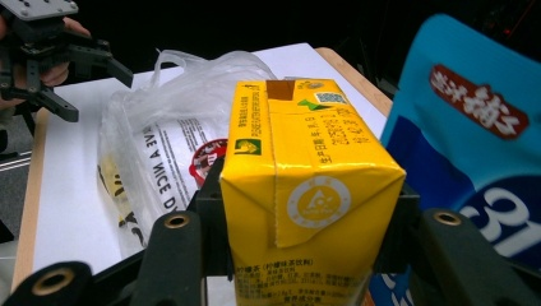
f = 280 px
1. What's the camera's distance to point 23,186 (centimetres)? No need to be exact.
112 cm, roughly.
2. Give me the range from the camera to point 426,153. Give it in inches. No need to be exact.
Its depth is about 5 in.
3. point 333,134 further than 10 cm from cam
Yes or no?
No.
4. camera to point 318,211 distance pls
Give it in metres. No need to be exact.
It's roughly 0.07 m from the lens.
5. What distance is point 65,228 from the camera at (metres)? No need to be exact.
Looks like 0.31 m.
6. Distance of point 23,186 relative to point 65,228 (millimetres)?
I get 1121 mm.
